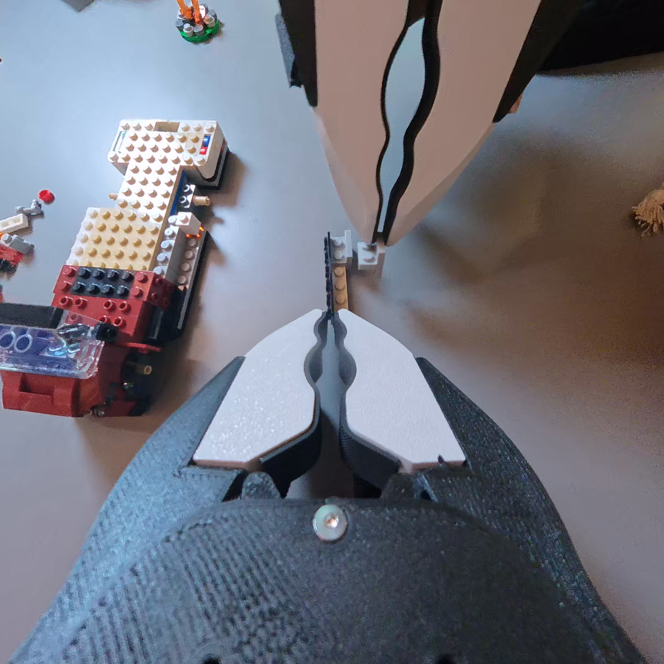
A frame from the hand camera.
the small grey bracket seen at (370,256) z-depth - 5.2 inches
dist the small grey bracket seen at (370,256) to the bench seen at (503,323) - 3.2 inches
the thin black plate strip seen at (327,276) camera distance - 5.9 inches
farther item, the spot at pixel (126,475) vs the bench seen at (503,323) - the bench seen at (503,323)
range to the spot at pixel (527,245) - 6.2 inches
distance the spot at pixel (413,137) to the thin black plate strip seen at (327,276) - 2.9 inches
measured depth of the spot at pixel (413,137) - 3.8 inches
